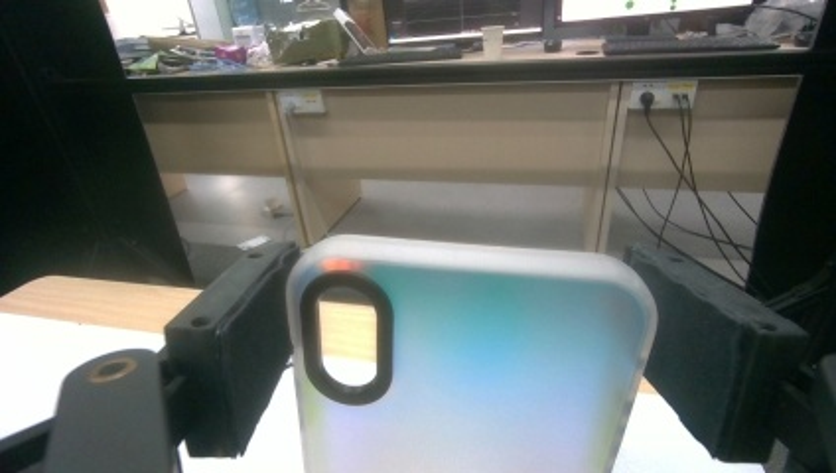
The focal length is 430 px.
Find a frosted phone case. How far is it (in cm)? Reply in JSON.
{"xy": [517, 328], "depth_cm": 7.8}
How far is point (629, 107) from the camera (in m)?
1.313
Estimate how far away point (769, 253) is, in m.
1.075
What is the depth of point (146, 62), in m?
1.638
